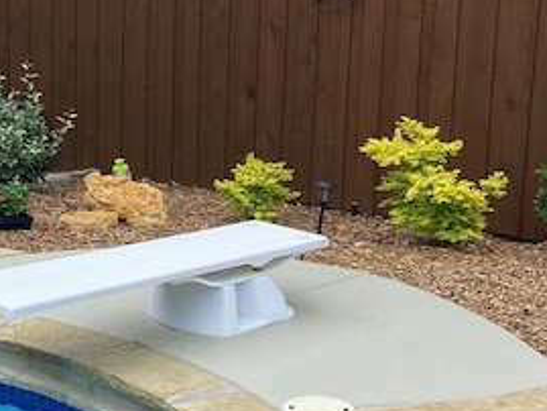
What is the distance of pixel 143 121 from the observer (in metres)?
8.65

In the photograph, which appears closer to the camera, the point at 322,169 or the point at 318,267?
the point at 318,267

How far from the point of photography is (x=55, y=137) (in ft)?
28.1

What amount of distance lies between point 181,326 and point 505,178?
8.10 ft

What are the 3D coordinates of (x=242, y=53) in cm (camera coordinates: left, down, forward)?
(20, -99, 811)

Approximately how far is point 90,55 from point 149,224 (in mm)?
1872

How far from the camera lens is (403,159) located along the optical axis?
22.1ft

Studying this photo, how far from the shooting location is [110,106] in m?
8.78

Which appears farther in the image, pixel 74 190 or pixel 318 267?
pixel 74 190

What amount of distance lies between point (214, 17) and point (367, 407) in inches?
169

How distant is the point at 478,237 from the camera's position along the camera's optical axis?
6.72m

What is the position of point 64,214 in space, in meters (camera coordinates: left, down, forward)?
(1.31, 0.05, 7.63)

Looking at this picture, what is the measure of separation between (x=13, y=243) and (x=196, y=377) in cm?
252

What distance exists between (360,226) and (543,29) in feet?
5.03

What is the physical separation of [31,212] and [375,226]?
2165 mm

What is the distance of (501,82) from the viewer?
712cm

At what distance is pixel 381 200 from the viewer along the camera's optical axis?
766 centimetres

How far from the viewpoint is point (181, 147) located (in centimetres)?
850

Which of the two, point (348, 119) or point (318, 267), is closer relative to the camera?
point (318, 267)

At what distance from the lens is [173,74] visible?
845 centimetres

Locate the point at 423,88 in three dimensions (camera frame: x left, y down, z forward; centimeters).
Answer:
(-88, -68, 740)
